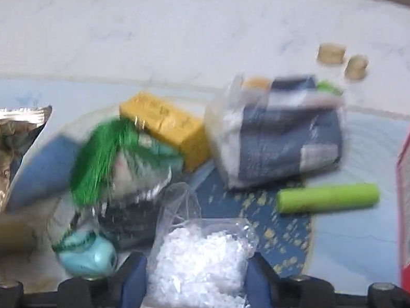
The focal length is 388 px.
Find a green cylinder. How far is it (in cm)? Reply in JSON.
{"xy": [328, 199], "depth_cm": 27.4}
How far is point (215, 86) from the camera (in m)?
0.39
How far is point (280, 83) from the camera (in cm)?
27.9
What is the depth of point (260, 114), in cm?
27.3
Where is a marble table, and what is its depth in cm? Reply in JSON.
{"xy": [129, 24], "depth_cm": 47.5}
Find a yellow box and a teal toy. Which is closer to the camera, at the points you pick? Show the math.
Yellow box: at (168, 122), depth ≈ 30.5 cm
Teal toy: at (90, 258), depth ≈ 24.1 cm
Comparison: 24.1 < 30.5
Closer: teal toy
